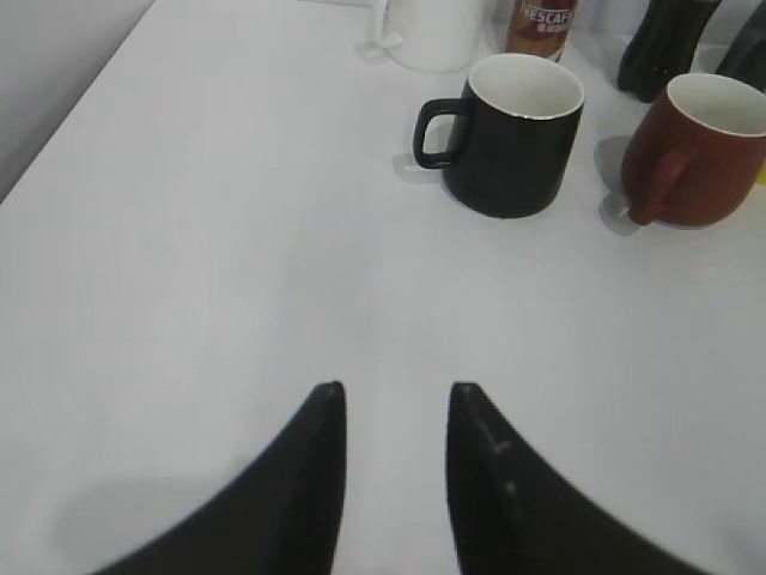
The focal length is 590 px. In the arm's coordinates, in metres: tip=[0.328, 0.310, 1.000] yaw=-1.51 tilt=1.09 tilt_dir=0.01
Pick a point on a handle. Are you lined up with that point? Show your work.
Handle: pixel (672, 167)
Where the gripper would land if it went straight down: below the image
Offset right in the image ≈ 0.196 m
Offset up in the image ≈ 0.256 m
Image right, in the arm's axes = (cos(yaw), sin(yaw)) = (cos(-1.51), sin(-1.51)) = (0.061, -0.998)
Image up, in the arm's axes = (-sin(yaw), cos(yaw)) = (0.998, 0.061)
Move = offset right × image right + offset up × image up = 0.196 × (0.061, -0.998) + 0.256 × (0.998, 0.061) = (0.267, -0.180) m
Goal = tip + move = (0.328, 0.310) + (0.267, -0.180) = (0.595, 0.130) m
Distance to move = √(0.267² + (-0.180)²) = 0.322 m
Lined up (within 0.02 m)? 0.322 ≥ 0.02, so no
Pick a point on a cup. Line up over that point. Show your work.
Cup: pixel (482, 170)
Where the gripper would land if it went straight down: below the image
Offset right in the image ≈ 0.079 m
Offset up in the image ≈ 0.272 m
Image right, in the arm's axes = (cos(yaw), sin(yaw)) = (cos(-1.51), sin(-1.51)) = (0.061, -0.998)
Image up, in the arm's axes = (-sin(yaw), cos(yaw)) = (0.998, 0.061)
Move = offset right × image right + offset up × image up = 0.079 × (0.061, -0.998) + 0.272 × (0.998, 0.061) = (0.276, -0.062) m
Goal = tip + move = (0.328, 0.310) + (0.276, -0.062) = (0.604, 0.248) m
Distance to move = √(0.276² + (-0.062)²) = 0.283 m
Already lined up (within 0.02 m)? 0.283 ≥ 0.02, so no
